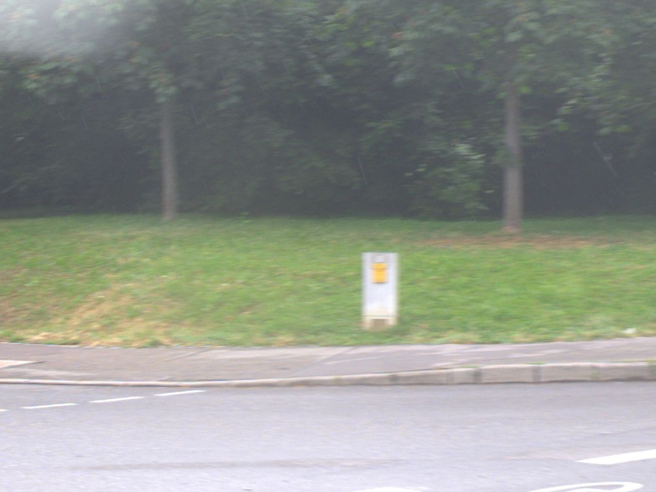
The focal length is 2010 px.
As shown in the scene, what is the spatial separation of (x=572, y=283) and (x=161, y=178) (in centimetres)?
1661

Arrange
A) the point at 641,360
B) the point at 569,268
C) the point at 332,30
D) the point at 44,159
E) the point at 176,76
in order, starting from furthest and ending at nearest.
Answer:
the point at 44,159, the point at 332,30, the point at 176,76, the point at 569,268, the point at 641,360

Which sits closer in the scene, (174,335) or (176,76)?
(174,335)

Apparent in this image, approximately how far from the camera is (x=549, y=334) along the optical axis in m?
21.3

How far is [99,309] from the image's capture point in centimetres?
2435

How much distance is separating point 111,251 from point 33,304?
2.34 m

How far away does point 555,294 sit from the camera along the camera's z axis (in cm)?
2245

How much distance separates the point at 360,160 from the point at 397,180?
2.37ft

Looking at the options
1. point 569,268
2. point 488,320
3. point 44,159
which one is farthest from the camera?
point 44,159

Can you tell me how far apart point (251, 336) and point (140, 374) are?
2646 mm

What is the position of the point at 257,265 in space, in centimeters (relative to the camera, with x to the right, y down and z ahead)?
(-86, 24, 2460)

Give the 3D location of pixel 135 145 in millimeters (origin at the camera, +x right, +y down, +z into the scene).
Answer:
(-3616, -1871, 37781)

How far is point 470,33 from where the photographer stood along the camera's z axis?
25957 millimetres

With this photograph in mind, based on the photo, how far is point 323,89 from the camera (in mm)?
33523

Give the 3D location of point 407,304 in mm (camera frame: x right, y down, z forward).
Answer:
(851, 631, 21677)

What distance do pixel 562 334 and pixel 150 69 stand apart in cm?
1000

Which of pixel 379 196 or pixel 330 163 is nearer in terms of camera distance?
pixel 330 163

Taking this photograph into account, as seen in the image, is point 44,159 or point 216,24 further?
point 44,159

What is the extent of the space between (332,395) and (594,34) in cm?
935

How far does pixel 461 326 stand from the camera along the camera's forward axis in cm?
2176

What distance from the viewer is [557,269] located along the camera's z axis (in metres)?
23.7

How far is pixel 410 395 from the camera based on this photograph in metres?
17.3

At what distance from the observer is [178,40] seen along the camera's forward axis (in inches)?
1176
